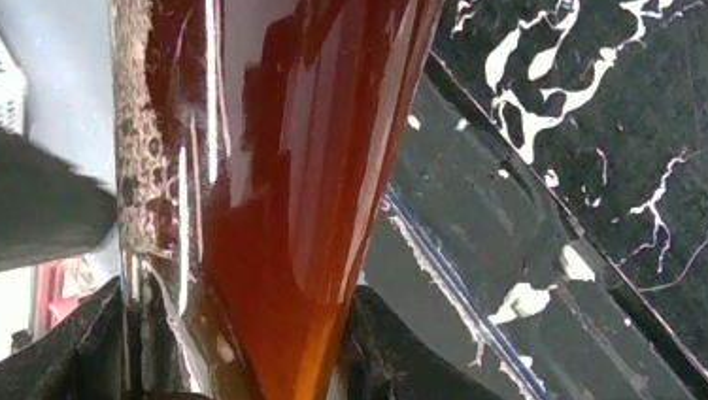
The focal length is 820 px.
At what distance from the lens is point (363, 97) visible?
109 mm

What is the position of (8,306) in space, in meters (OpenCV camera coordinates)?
(-0.428, 0.132, 0.976)

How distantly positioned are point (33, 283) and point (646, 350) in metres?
0.785

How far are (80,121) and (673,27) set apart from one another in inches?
21.98

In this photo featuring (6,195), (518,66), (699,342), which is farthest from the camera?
(518,66)

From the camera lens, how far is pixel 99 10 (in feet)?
1.965

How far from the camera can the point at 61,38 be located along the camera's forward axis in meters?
0.678

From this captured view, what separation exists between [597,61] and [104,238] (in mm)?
183

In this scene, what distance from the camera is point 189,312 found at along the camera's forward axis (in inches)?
4.52

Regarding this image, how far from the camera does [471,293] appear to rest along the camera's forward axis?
36.5cm

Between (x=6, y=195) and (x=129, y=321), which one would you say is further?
(x=6, y=195)

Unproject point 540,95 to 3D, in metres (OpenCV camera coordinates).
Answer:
(0.066, -0.038, 0.303)

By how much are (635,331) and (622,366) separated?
0.017m

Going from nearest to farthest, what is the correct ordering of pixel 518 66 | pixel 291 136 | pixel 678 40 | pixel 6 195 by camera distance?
pixel 291 136 < pixel 6 195 < pixel 678 40 < pixel 518 66

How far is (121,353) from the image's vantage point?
11.4cm

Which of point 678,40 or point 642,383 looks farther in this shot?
point 642,383

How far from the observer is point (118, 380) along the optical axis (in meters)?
0.112

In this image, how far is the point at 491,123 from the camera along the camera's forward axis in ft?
1.081

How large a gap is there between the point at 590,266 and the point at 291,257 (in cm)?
22.1

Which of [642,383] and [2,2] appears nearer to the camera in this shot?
[642,383]

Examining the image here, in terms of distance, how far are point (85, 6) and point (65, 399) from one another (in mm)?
580

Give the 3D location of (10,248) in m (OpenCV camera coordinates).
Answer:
(-0.069, 0.010, 0.159)

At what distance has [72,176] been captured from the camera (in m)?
0.168
